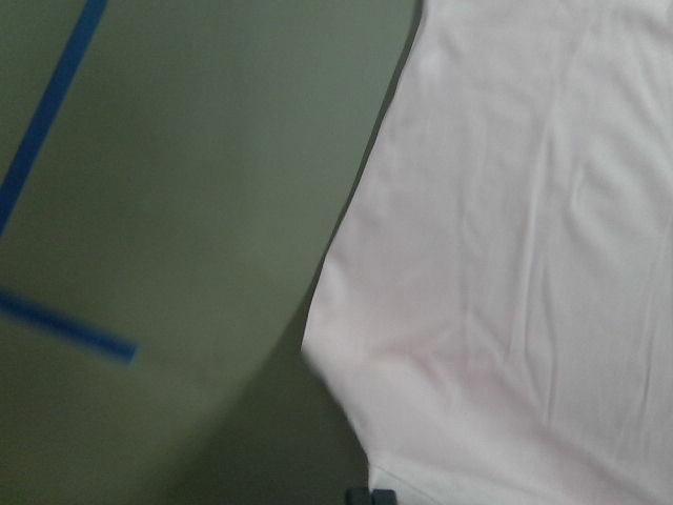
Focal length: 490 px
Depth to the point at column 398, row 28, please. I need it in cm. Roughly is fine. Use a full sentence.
Looking through the camera, the point at column 398, row 28 is about 29 centimeters away.
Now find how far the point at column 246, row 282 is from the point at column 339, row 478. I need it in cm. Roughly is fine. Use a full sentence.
As the crow flies, the point at column 339, row 478 to the point at column 246, row 282 is 12 centimeters.
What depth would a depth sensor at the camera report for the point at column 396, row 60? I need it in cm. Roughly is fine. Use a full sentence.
The point at column 396, row 60 has a depth from the camera of 29 centimeters.
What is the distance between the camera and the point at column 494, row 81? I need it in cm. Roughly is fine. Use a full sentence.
The image puts the point at column 494, row 81 at a depth of 30 centimeters.
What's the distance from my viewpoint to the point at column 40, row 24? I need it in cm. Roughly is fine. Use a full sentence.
The depth of the point at column 40, row 24 is 26 centimeters.
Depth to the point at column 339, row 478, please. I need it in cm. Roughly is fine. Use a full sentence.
The image puts the point at column 339, row 478 at a depth of 27 centimeters.
